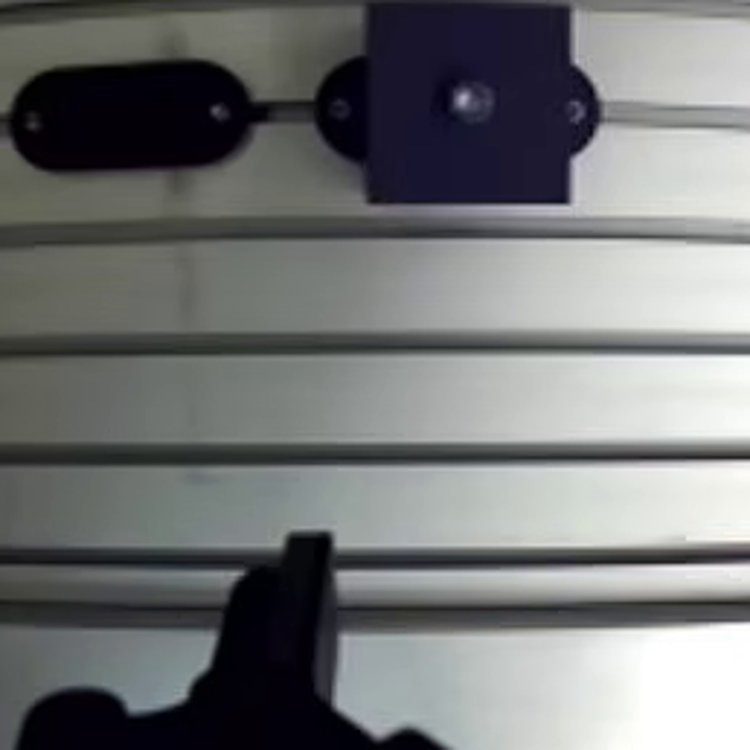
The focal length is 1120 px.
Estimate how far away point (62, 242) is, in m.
0.473
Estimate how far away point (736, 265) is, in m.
0.477
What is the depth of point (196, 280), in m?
0.476
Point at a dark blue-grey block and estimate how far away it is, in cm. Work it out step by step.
Position in the image: (469, 140)
Opposite edges: (469, 4), (469, 202)
Size in the image = 202 - 4 = 198 px
True size: about 7.3 cm
Distance = focal length * true size / size in the image = 1120 * 7.3 / 198 = 41.3 cm
